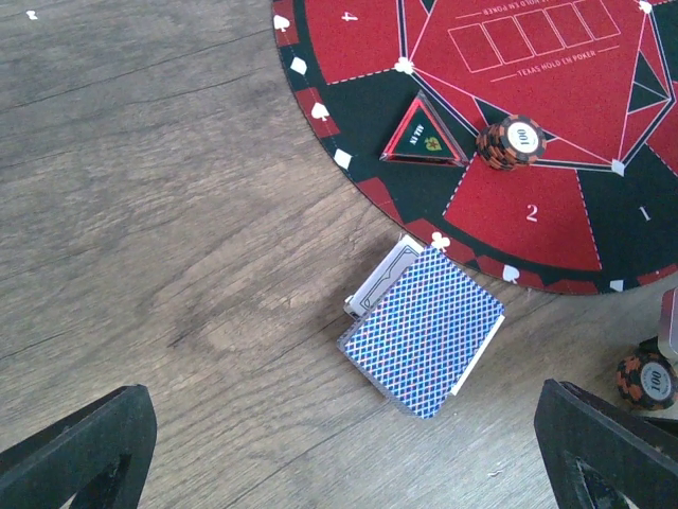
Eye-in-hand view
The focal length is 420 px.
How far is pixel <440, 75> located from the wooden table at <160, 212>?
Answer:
About 24.8 cm apart.
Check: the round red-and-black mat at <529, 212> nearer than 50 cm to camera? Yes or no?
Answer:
Yes
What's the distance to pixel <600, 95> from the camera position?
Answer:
That's 37.8 cm.
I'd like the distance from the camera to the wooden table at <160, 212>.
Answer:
It's roughly 27.3 cm from the lens.
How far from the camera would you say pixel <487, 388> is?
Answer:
28.6 cm or so.
